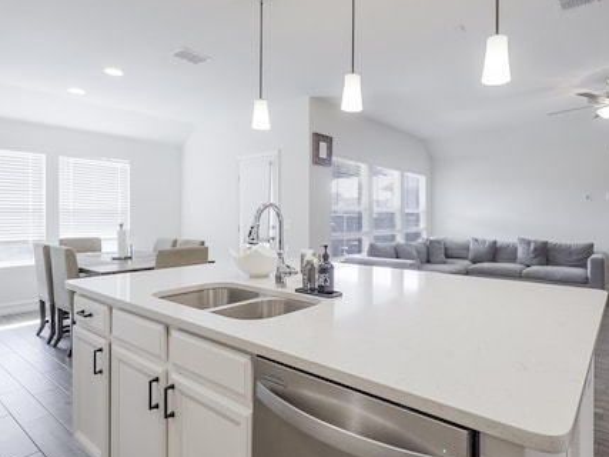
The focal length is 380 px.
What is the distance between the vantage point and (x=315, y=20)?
276 cm

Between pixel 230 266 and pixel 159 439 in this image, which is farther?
pixel 230 266

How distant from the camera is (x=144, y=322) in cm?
164

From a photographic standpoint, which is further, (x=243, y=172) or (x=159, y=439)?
(x=243, y=172)

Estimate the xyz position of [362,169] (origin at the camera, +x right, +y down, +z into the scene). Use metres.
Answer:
(0.92, -0.91, 5.60)

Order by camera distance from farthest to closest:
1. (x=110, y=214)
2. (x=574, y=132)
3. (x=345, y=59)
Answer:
(x=110, y=214) → (x=574, y=132) → (x=345, y=59)

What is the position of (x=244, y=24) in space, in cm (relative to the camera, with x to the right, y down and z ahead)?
(-44, -157, 292)

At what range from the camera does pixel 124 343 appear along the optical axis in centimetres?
178

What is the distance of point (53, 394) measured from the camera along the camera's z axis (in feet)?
10.00

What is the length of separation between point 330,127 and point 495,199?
3560mm

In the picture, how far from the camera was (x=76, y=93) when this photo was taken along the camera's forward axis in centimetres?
485

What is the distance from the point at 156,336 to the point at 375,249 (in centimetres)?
405

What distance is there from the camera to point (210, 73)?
4001 mm

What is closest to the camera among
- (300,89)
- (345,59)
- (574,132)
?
(345,59)

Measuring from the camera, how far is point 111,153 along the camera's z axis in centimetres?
609

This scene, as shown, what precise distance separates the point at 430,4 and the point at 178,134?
16.1 feet

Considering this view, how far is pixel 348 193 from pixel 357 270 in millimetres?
3093

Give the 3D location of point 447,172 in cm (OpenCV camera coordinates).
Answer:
(281, -110, 693)

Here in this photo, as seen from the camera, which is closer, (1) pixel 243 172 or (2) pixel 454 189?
(1) pixel 243 172

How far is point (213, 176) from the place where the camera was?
6.13m

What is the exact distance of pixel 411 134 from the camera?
6.35 meters

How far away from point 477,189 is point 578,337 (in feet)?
20.0

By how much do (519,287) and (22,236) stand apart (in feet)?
19.4
